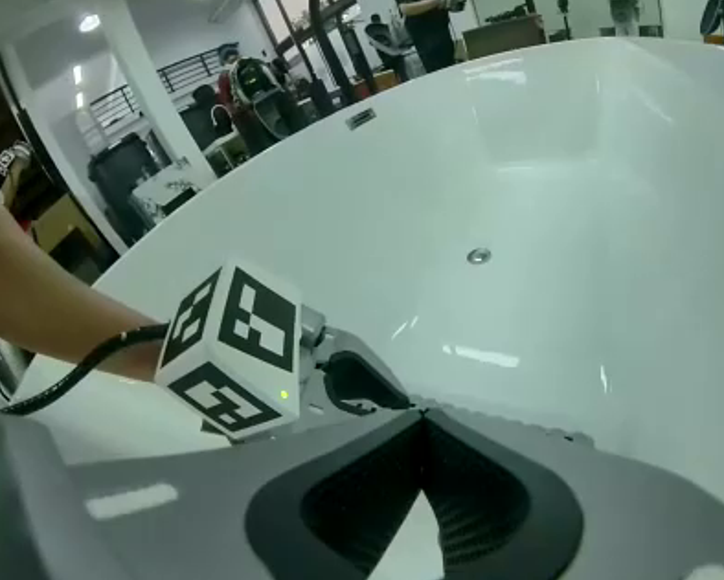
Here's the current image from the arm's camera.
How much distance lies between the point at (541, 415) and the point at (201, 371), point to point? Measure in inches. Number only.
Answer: 18.8
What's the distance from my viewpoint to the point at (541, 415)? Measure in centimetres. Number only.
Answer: 37.9
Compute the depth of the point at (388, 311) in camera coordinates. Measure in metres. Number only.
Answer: 0.716
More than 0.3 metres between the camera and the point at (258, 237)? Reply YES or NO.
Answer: YES
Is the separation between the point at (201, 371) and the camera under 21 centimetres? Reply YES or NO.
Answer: YES
